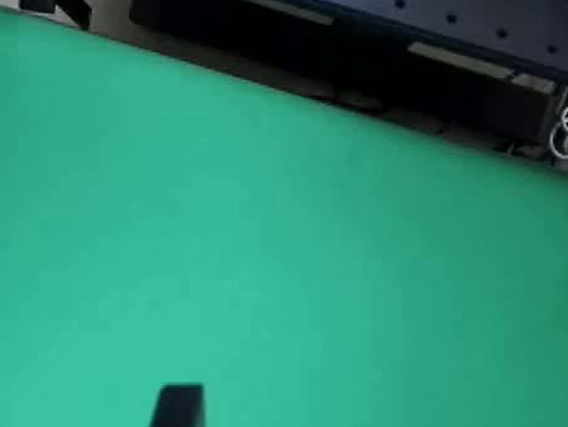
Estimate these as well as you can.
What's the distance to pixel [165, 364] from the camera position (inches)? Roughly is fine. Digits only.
23
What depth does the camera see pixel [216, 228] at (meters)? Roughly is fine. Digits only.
0.58
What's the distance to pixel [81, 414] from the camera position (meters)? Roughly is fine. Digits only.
0.58
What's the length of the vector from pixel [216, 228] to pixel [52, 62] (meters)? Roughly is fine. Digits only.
0.14
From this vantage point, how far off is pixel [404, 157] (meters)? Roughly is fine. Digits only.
0.58
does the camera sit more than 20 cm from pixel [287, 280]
Yep.
